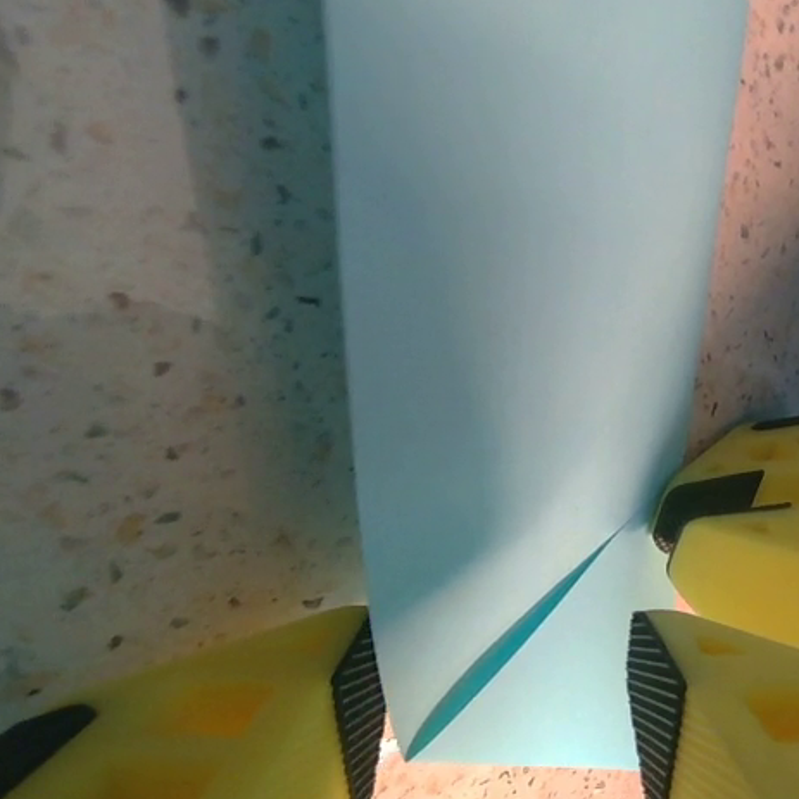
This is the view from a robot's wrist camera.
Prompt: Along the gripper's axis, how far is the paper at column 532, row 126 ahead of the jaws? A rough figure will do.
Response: The paper at column 532, row 126: 3 cm.

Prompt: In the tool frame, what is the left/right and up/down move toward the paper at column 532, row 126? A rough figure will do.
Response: About 0 cm to the right and 6 cm up.

